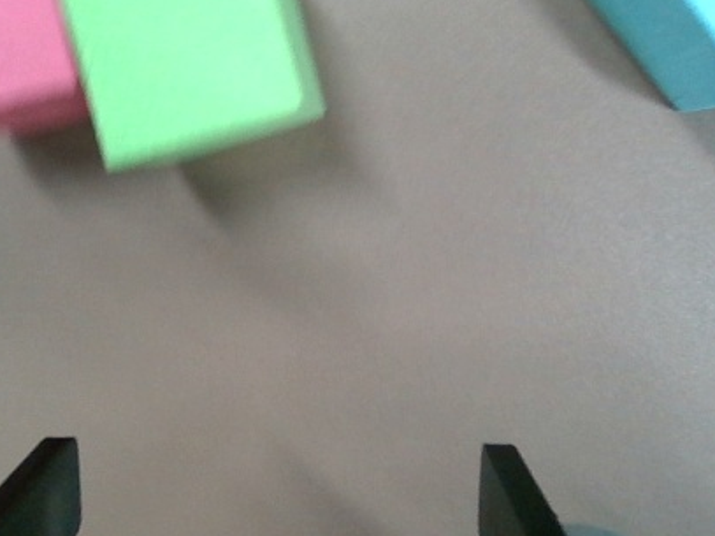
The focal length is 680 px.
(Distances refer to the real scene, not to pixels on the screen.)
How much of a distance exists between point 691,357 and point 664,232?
4.6 centimetres

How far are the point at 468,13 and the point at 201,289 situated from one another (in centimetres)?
14.0

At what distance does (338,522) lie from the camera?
0.887 feet

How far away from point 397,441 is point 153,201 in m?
0.13

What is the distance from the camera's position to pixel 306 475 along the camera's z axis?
26.8 centimetres

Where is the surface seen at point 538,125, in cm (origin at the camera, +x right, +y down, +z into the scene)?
(6.3, -5.0, 23.9)

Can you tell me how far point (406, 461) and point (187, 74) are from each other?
0.16 m

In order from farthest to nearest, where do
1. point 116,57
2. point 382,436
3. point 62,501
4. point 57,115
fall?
1. point 382,436
2. point 57,115
3. point 116,57
4. point 62,501

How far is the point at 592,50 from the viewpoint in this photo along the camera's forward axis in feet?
0.77

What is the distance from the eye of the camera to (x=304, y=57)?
0.707 ft

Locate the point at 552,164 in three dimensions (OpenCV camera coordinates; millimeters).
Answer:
(68, -37, 241)

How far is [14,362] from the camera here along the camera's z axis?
26.9cm

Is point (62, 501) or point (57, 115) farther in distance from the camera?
point (57, 115)

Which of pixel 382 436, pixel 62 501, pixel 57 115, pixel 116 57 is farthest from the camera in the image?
pixel 382 436

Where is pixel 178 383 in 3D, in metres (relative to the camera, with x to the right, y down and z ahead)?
(-0.070, 0.045, 0.266)

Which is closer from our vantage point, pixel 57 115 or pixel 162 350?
pixel 57 115

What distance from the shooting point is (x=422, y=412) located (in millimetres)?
260

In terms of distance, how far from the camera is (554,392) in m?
0.26

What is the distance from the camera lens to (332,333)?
25.7cm

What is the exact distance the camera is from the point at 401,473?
0.869 feet

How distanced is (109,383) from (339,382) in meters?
0.09

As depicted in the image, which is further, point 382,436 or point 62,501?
point 382,436

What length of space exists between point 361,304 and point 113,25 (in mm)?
128
